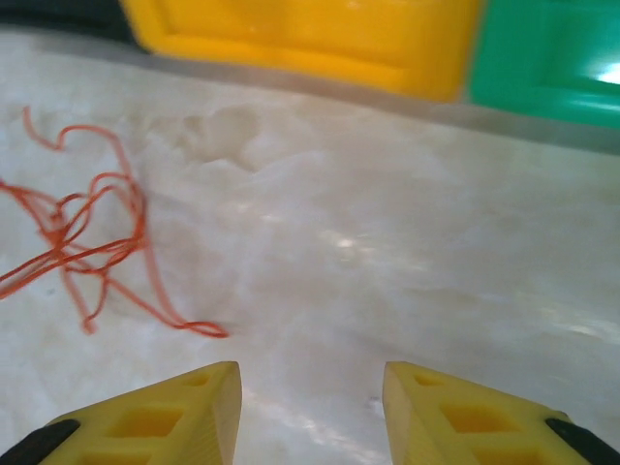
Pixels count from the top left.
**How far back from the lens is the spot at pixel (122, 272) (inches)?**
7.3 inches.

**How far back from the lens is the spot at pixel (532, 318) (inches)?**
4.8 inches.

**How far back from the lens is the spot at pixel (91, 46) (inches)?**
8.0 inches.

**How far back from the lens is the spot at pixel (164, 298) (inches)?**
6.8 inches.

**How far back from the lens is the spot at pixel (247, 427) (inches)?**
6.1 inches.

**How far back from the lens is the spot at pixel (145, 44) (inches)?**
5.7 inches.

